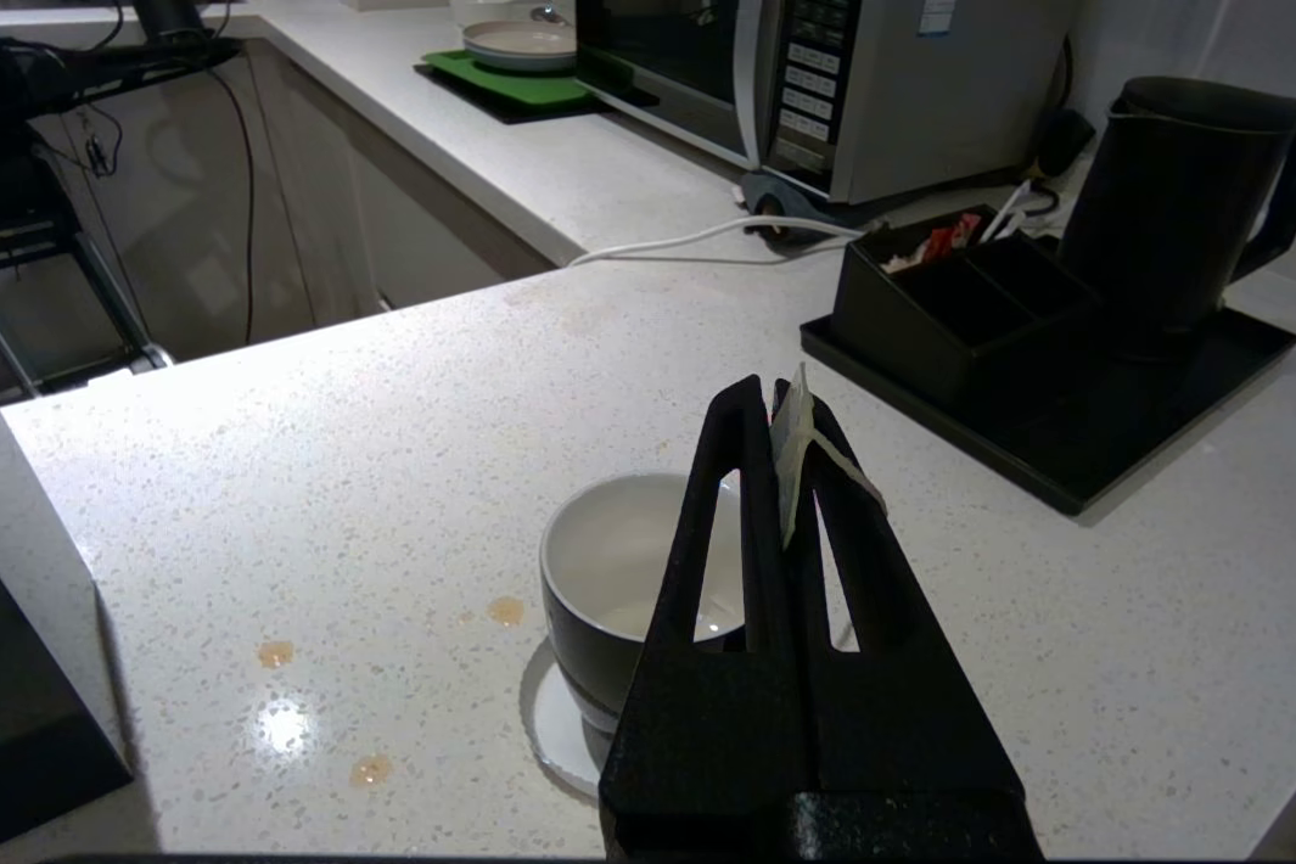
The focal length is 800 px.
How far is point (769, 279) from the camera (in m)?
0.697
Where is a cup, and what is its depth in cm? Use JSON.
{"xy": [609, 533], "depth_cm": 33.7}
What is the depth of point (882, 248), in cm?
55.8
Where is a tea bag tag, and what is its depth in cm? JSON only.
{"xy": [803, 433], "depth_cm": 10.4}
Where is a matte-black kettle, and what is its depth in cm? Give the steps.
Position in the image: (1199, 144)
Endpoints: (1137, 354), (1237, 88)
Size in the image = √((1237 - 1137)² + (354 - 88)²) = 284 px
Real size ≈ 19.8 cm
Distance from the camera = focal length × real size / size in the image = 800 × 19.8 / 284 = 55.8 cm
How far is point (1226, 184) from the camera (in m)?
0.547
